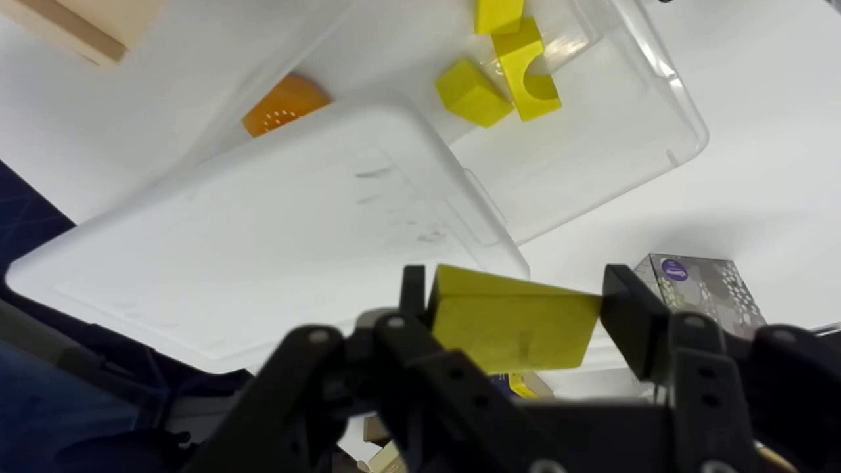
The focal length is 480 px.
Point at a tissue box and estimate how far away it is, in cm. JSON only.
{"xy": [703, 293], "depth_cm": 53.8}
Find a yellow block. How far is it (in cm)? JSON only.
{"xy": [512, 332], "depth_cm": 16.2}
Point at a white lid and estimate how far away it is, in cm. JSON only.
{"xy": [263, 242], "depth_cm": 31.0}
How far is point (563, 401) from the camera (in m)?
0.10
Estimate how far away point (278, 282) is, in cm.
34.6
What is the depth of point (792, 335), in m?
0.11
